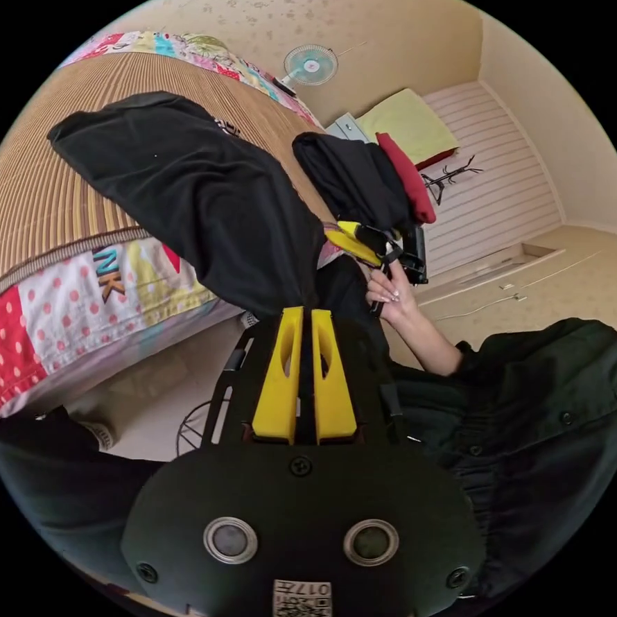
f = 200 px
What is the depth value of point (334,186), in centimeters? Depth: 52.4 cm.
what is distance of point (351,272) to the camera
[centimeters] Somewhere near 57.3 cm.
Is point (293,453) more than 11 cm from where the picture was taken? no
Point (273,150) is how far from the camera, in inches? It's roughly 16.8 in from the lens.
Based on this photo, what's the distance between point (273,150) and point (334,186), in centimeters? The distance is about 20.7 cm.
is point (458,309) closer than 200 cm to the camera yes
